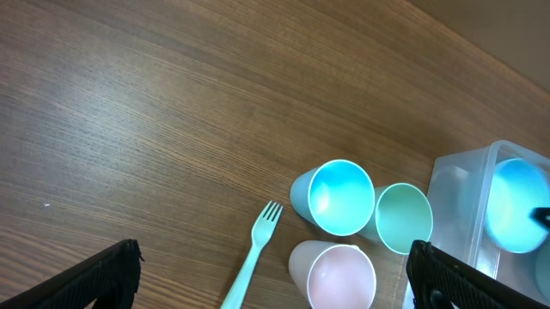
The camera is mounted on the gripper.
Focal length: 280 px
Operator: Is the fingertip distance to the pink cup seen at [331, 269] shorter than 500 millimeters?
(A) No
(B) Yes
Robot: B
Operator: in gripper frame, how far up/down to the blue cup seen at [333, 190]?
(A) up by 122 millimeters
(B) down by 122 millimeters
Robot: B
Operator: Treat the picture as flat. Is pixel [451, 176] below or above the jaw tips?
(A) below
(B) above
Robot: B
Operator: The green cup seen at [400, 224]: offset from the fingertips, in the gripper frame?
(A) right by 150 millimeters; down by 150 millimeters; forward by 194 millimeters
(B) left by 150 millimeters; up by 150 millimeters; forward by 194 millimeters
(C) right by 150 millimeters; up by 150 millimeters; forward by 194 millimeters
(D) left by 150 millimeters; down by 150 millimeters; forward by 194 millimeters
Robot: A
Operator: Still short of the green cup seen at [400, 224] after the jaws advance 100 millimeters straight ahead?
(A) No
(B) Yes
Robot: B
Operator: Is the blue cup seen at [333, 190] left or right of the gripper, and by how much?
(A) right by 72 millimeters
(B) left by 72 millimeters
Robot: A
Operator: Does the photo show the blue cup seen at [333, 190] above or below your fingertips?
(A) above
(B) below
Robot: A
